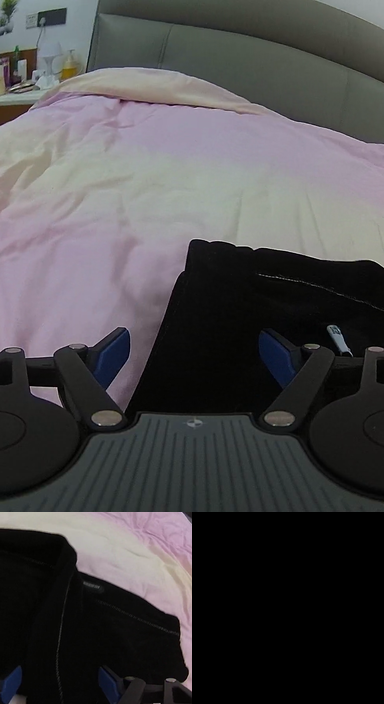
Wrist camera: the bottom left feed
- the duvet at pixel (114, 519) depth estimate: 20.4 in
- 3D distance between the point at (179, 656) and the duvet at pixel (114, 519): 16.6 in
- the point at (170, 660) → the small label at pixel (91, 586) length: 6.4 in
- the point at (123, 623) distance from the point at (103, 644): 2.0 in
